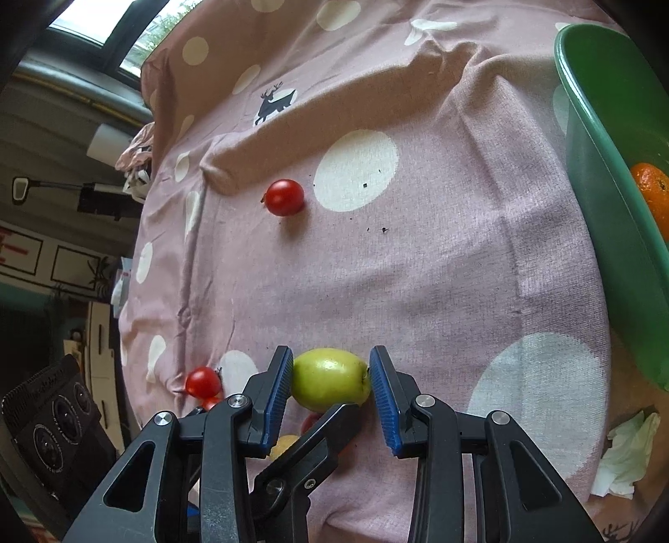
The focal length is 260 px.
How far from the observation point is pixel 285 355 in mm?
108

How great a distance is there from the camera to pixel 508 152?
9.2cm

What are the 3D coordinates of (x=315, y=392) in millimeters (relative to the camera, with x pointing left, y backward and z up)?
(8, -107, -46)

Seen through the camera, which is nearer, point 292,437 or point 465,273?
point 465,273

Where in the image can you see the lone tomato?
[284,197]

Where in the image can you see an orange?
(652, 192)

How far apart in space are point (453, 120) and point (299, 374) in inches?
6.55

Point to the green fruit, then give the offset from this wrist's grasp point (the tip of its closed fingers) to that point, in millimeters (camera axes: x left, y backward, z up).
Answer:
[329, 378], offset (3, 23, -3)

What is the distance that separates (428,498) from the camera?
39mm

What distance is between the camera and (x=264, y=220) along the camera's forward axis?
0.205m

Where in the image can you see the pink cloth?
(418, 272)

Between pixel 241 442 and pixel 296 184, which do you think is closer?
pixel 241 442

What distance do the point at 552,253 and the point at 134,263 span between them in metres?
0.552

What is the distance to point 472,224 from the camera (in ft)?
0.368

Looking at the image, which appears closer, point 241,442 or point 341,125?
point 241,442

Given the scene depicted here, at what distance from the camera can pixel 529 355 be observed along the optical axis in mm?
79

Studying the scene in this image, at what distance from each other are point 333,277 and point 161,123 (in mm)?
591

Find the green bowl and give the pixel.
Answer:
[606, 188]

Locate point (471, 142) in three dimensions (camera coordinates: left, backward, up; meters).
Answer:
(-0.075, -0.109, 0.078)

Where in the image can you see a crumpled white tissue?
[627,455]

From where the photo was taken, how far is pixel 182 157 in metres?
0.334

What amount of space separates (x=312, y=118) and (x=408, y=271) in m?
0.144

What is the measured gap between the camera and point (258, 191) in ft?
0.714
